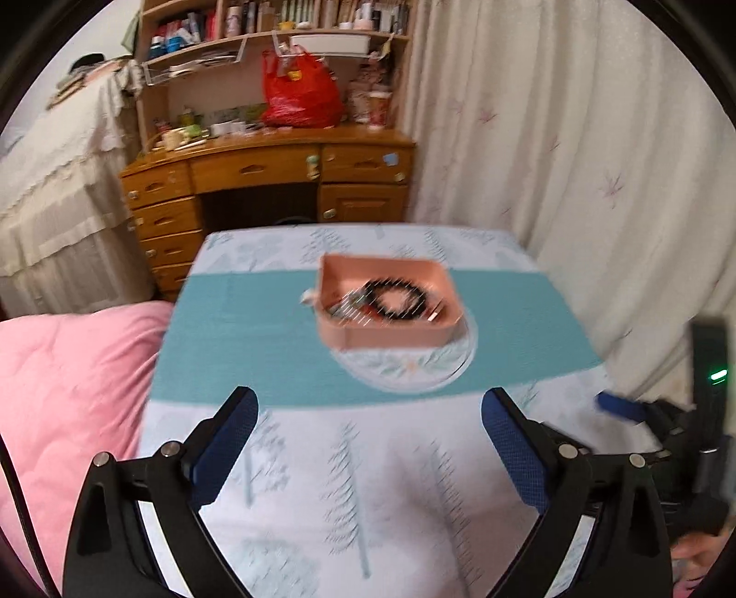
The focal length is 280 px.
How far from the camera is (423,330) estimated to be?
0.317 metres

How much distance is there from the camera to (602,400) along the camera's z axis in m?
0.181

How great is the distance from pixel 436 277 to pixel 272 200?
1.175m

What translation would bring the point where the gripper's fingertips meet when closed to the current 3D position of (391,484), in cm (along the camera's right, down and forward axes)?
(2.4, 12.8, 10.1)

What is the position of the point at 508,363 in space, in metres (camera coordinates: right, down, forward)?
(0.188, 0.068, 0.338)

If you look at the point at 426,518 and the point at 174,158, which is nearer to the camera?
the point at 426,518

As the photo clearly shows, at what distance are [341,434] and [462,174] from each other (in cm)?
71.0

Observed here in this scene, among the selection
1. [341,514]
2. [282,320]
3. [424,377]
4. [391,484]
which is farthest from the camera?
[282,320]

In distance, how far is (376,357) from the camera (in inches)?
13.10

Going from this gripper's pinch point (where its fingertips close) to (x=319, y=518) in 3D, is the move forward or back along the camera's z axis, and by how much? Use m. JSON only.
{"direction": "forward", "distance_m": 0.073}

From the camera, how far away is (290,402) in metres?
0.283

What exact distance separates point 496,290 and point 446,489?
331mm

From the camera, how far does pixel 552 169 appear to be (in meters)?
0.453

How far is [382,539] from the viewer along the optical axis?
0.193 m

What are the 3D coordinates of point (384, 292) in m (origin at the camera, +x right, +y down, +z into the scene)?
(0.027, -0.029, 0.407)

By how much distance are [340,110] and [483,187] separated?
722 millimetres

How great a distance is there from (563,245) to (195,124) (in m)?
1.515

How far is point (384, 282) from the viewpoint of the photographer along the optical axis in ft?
1.309

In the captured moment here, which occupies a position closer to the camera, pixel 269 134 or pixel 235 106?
pixel 269 134

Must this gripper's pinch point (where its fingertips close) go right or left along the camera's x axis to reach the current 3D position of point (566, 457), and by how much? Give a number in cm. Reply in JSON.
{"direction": "right", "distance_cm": 6.1}

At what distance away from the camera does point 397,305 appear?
0.391 meters

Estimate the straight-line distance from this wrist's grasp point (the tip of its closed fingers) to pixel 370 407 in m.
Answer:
0.171

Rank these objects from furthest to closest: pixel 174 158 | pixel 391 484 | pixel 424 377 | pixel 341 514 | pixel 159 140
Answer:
pixel 159 140
pixel 174 158
pixel 424 377
pixel 391 484
pixel 341 514

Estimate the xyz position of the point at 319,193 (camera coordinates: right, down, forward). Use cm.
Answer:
(-18.0, -45.3, 100.3)

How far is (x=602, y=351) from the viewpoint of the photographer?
369mm

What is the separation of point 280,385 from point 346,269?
7.52 inches

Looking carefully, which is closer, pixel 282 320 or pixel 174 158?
pixel 282 320
